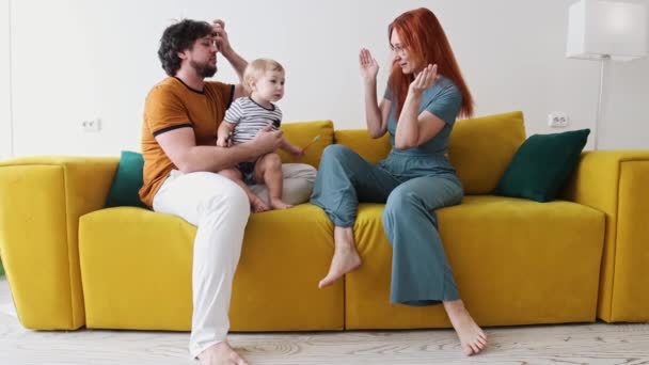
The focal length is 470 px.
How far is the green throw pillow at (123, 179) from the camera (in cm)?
181.8
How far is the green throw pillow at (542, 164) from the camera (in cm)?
181.6
